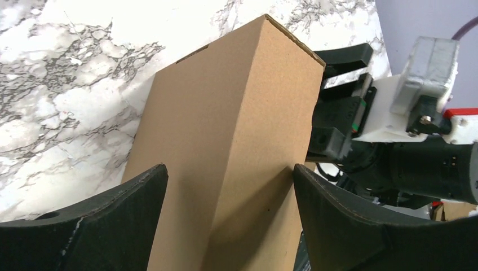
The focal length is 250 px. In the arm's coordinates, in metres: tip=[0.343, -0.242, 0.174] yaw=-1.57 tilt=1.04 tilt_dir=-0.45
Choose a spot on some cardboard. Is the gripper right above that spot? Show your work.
Cardboard: pixel (224, 129)
Where the gripper would land: (229, 169)
Offset right in the picture: about -0.012 m
Offset up in the picture: about 0.023 m
Picture right, in the arm's axes = (cos(yaw), sin(yaw)) = (cos(-1.57), sin(-1.57)) = (0.001, -1.000)
Picture up, in the arm's axes = (-sin(yaw), cos(yaw)) = (1.000, 0.001)
Move = offset right * picture right + offset up * picture up = -0.012 * (0.001, -1.000) + 0.023 * (1.000, 0.001) = (0.023, 0.012) m
New position = tip + move = (0.343, -0.242) + (0.023, 0.012) = (0.366, -0.230) m
Distance to move = sqrt(0.023^2 + 0.012^2) = 0.026 m
Lined up (within 0.02 m)? 0.026 >= 0.02, so no
